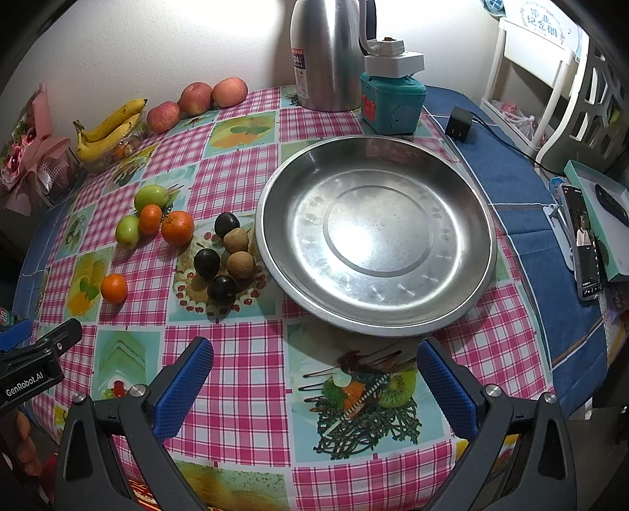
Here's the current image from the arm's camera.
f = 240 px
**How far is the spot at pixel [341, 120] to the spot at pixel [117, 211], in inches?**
15.7 inches

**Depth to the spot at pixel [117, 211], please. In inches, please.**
11.6 inches

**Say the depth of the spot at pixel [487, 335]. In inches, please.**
6.7 inches

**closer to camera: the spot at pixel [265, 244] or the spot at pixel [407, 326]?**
The spot at pixel [407, 326]

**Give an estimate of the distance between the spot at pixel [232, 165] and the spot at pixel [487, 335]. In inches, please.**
14.2 inches

